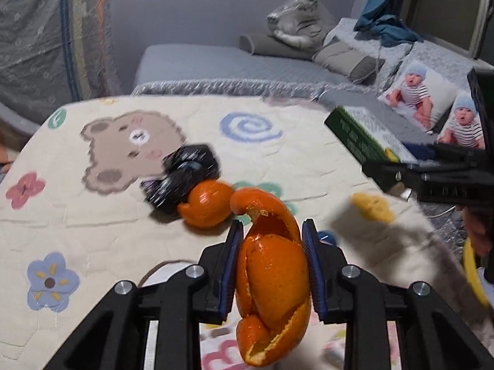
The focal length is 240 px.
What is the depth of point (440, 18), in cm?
142.1
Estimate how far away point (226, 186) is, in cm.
28.4
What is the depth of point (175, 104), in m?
0.494
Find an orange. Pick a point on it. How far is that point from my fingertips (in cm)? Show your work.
Where the fingertips would meet: pixel (273, 227), depth ≈ 13.1 cm
Orange: pixel (207, 208), depth ≈ 25.6 cm
Ahead = object depth - fingertip depth = 25.6 - 13.1 = 12.5 cm
Right of the fingertips ≈ -7.3 cm
Down from the fingertips ≈ 1.3 cm
Distance = sqrt(ahead^2 + right^2 + down^2) = sqrt(12.5^2 + (-7.3)^2 + 1.3^2) = 14.5 cm
